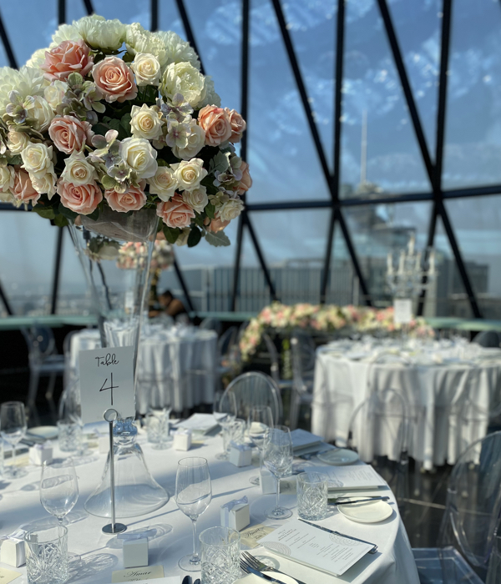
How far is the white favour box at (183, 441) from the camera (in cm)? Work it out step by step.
Edges: (182, 428), (182, 450)
Physical span ≈ 8.9 cm
Apparent span = 450 − 428 = 22 px
Focal length ≈ 520 px
Distance = focal length × physical span / apparent span = 520 × 8.9 / 22 = 210.4 cm
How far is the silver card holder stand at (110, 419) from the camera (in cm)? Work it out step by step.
Edges: (116, 410), (113, 534)
Physical span ≈ 34.7 cm
Apparent span = √((116 − 113)² + (534 − 410)²) = 124 px
Distance = focal length × physical span / apparent span = 520 × 34.7 / 124 = 145.5 cm
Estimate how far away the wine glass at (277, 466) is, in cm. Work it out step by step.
Edges: (277, 426), (277, 519)
Physical span ≈ 28.7 cm
Apparent span = 519 − 426 = 93 px
Distance = focal length × physical span / apparent span = 520 × 28.7 / 93 = 160.5 cm
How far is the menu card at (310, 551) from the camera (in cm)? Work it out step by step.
Edges: (258, 541), (376, 548)
Physical span ≈ 29.3 cm
Apparent span = √((376 − 258)² + (548 − 541)²) = 118 px
Distance = focal length × physical span / apparent span = 520 × 29.3 / 118 = 129.1 cm
